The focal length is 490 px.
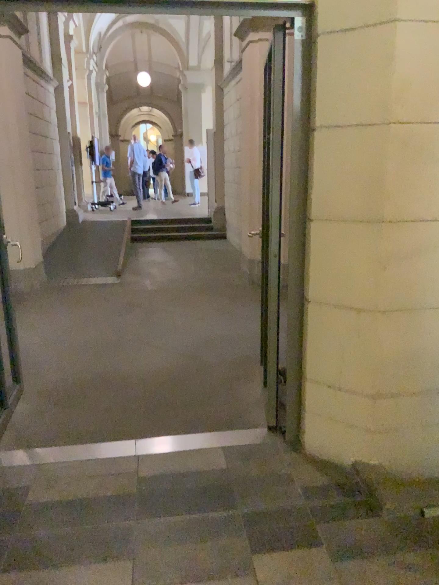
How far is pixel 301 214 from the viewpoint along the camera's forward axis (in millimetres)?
2408

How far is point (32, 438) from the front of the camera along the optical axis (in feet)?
9.00

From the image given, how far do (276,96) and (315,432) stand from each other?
1.91 metres

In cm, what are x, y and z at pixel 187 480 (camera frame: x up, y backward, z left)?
(-94, -237, 15)

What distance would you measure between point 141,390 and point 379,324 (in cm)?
177

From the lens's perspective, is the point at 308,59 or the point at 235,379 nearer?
the point at 308,59

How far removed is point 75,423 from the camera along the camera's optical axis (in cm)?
292

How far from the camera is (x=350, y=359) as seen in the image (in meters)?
2.32

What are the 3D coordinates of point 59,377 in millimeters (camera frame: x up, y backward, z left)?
(-661, -3543, 1155)

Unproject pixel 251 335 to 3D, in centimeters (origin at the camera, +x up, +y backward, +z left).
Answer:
(-45, -442, -30)

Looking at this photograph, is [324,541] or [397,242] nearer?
[324,541]

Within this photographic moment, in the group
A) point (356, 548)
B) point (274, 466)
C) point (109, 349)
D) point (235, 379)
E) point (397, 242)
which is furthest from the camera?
point (109, 349)

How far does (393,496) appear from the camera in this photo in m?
2.20

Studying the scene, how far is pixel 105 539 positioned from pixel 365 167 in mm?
1893

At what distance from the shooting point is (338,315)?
2.31 metres

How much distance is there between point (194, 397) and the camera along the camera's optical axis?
323 centimetres

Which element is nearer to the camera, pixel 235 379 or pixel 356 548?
pixel 356 548

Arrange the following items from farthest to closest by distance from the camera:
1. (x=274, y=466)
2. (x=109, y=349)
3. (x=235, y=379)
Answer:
(x=109, y=349)
(x=235, y=379)
(x=274, y=466)

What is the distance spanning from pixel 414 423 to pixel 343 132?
1.41 metres

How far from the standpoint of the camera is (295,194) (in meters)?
2.43

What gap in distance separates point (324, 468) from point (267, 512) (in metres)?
0.44

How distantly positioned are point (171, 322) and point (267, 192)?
200 cm

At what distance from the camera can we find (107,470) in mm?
2443
